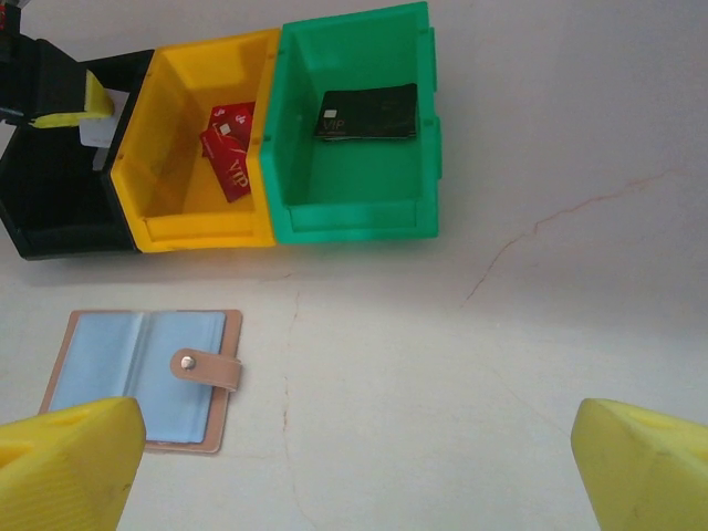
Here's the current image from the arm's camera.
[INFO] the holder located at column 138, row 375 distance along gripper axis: 19 centimetres
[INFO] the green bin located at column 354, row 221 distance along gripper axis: 22 centimetres
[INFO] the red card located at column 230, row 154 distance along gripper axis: 33 centimetres
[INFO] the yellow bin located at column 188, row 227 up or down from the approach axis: down
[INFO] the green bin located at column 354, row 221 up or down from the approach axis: down
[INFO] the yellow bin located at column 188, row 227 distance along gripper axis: 24 centimetres
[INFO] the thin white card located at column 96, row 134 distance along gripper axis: 32 centimetres
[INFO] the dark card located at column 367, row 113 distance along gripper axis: 33 centimetres
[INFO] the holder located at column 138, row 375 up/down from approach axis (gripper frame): down by 15 centimetres
